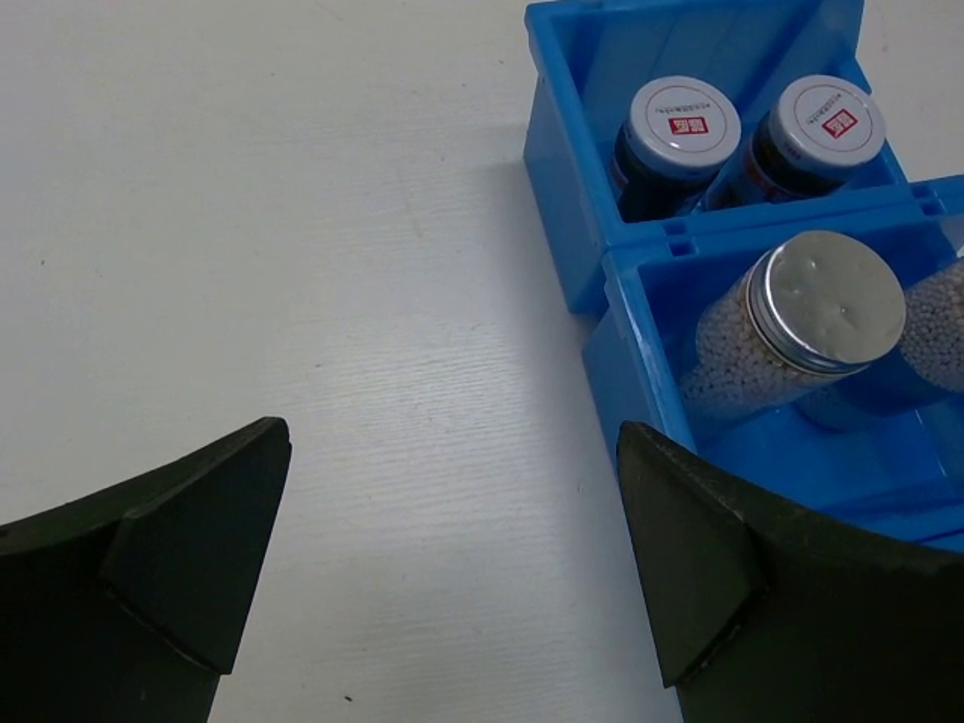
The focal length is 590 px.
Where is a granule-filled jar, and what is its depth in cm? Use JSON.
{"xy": [815, 312], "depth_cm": 22.6}
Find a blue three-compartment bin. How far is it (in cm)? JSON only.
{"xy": [889, 478], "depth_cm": 36.1}
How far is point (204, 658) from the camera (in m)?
0.106
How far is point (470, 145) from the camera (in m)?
0.418
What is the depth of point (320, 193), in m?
0.398
